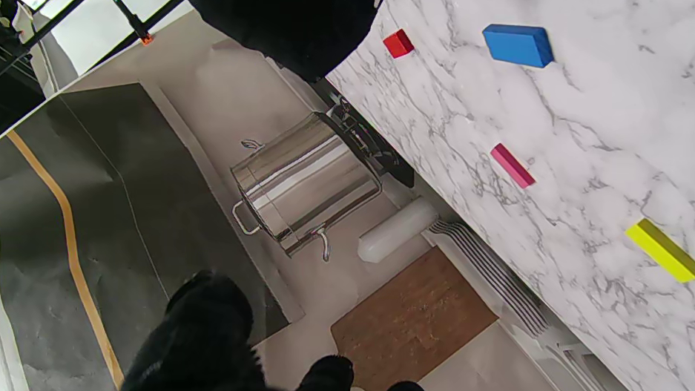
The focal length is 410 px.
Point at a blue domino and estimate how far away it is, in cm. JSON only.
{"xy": [518, 44], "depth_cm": 21.7}
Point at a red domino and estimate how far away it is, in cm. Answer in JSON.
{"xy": [511, 164], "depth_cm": 34.2}
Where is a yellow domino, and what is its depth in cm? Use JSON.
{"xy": [646, 234], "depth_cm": 24.2}
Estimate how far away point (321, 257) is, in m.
0.766
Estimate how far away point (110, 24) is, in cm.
238.5
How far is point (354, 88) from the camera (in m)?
0.681
